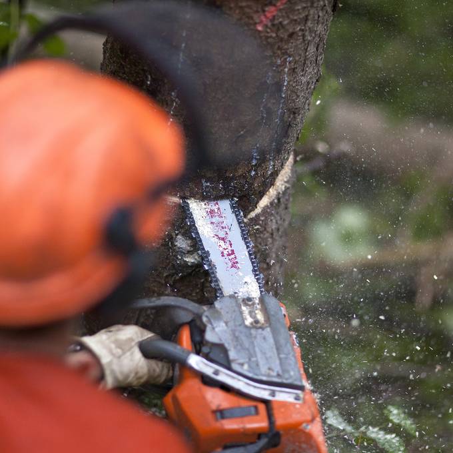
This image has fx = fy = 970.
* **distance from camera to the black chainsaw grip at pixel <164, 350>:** 1.47 m
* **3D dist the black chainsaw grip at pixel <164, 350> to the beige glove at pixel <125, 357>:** 0.06 m
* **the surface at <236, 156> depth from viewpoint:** 1.70 m
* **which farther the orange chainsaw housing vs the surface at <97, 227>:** the orange chainsaw housing
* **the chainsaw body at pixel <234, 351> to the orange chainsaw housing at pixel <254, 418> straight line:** 0.11 m
